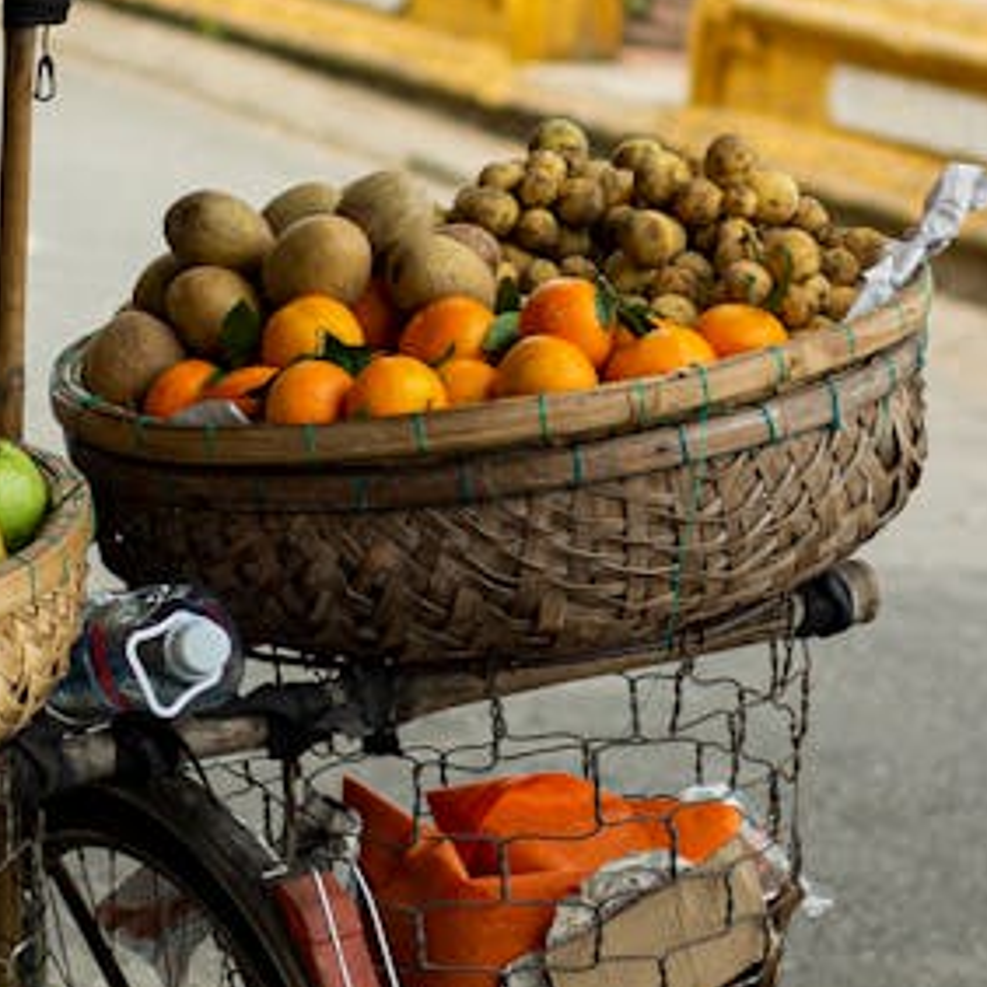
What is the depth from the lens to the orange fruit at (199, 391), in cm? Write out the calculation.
Edge pixels: (148, 391), (267, 387)
Actual size across the line of sight ≈ 10.0 cm
Size in the image = √((267 - 148)² + (391 - 387)²) = 119 px
Focal length ≈ 4860 px
Distance from the camera = focal length · actual size / size in the image = 4860 · 10.0 / 119 = 408.4 cm
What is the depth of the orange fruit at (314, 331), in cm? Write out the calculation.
Edge pixels: (260, 341), (365, 331)
Actual size across the line of sight ≈ 8.9 cm
Size in the image = √((365 - 260)² + (341 - 331)²) = 105 px
Distance from the camera = focal length · actual size / size in the image = 4860 · 8.9 / 105 = 411.9 cm
